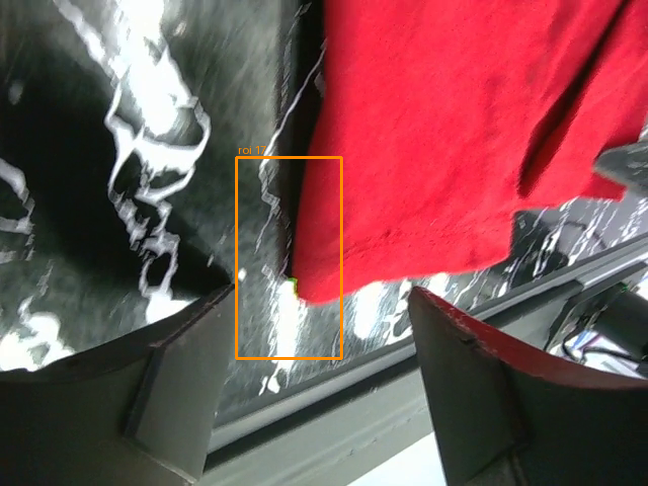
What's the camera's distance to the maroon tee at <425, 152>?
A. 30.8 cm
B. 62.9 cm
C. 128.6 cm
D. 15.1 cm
D. 15.1 cm
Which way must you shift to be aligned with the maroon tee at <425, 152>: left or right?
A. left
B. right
B. right
